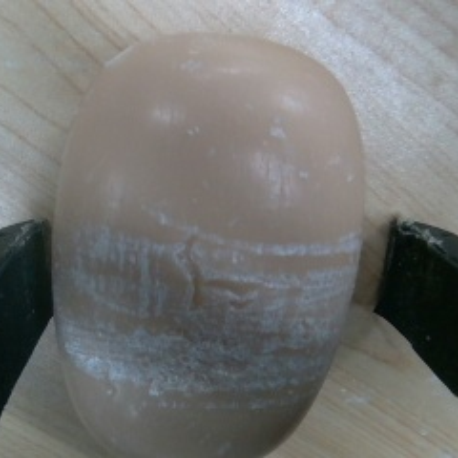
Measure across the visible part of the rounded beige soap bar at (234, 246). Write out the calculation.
True size ≈ 5.6 cm
Edges: (52, 246), (361, 246)
Size in the image = 361 - 52 = 309 px
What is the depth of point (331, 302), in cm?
7.4
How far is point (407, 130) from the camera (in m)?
0.089
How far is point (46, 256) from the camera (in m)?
0.085
